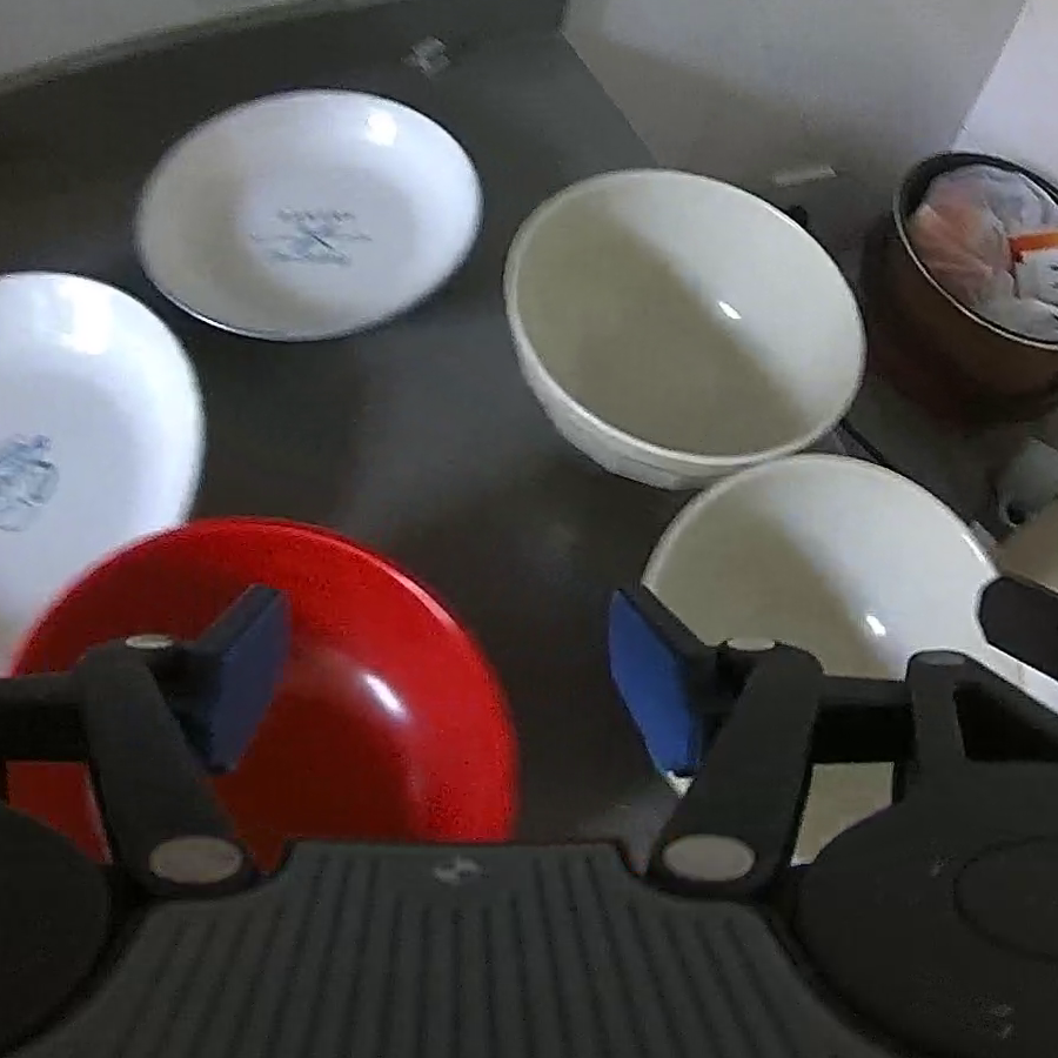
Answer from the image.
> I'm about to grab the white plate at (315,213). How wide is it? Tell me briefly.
The estimated width of the white plate at (315,213) is 0.179 m.
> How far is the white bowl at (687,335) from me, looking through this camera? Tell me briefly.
Looking through the camera, the white bowl at (687,335) is about 0.430 m away.
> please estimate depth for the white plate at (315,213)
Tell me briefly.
The white plate at (315,213) lies at roughly 0.467 m from the camera.
